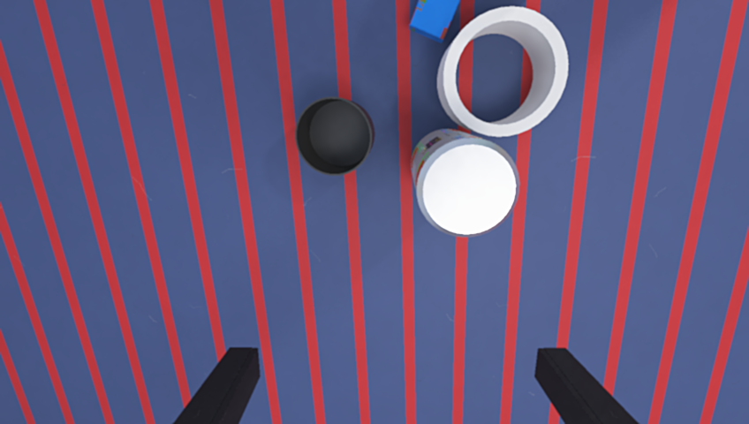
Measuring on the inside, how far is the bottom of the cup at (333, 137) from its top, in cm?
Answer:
4.4
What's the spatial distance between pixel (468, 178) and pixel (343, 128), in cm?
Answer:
15.6
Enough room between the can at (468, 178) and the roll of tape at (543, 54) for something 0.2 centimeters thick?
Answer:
Yep.
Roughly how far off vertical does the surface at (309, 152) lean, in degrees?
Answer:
1
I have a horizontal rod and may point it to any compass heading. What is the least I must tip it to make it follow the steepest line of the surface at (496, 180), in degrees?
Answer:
0
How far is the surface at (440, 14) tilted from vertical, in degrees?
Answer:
90
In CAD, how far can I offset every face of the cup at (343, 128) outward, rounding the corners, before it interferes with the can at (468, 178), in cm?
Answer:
3.8
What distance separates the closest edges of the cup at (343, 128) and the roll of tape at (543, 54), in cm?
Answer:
6.5
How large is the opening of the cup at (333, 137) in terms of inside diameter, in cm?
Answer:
6.2
